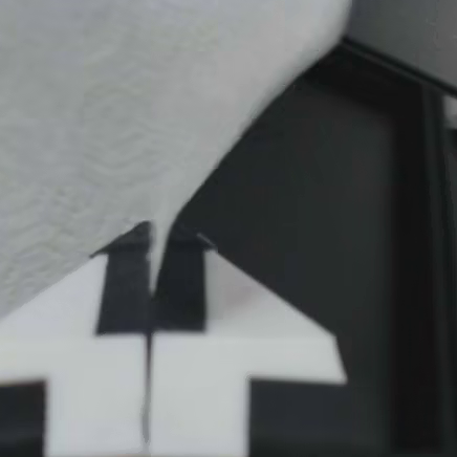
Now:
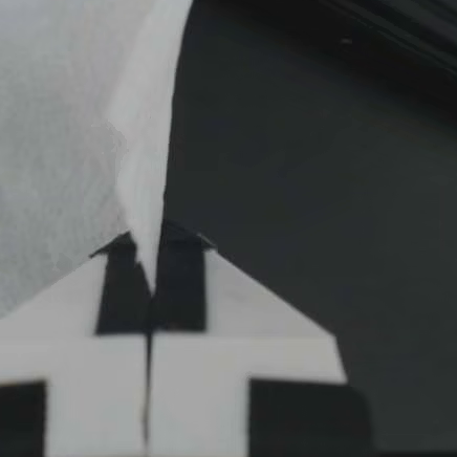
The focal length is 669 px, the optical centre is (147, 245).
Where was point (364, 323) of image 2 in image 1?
[272, 129]
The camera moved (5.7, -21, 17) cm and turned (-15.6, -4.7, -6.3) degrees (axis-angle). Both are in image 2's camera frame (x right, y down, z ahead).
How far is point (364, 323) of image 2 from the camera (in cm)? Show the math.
Same point in image 1: (272, 129)
Lens distortion: small
Without the rotation = (272, 129) rotated by (15.6, 4.7, 6.3) degrees = (368, -58)
Shift in y = -58 - 323 = -381 px
Pixels from centre = -58 - 245 = -303 px
Depth = (focal length * move down - pixels from centre * move ahead) / shift = (669 * (-21) - (-303) * 17) / (-381) = (-14049 - (-5151)) / (-381) = -8898 / (-381) = 23.4 cm
